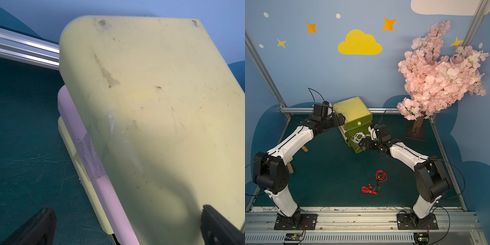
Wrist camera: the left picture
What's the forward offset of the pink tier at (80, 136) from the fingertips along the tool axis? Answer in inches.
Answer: approx. 3.2 inches
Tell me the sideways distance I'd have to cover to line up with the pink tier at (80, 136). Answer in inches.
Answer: left 2.2 inches
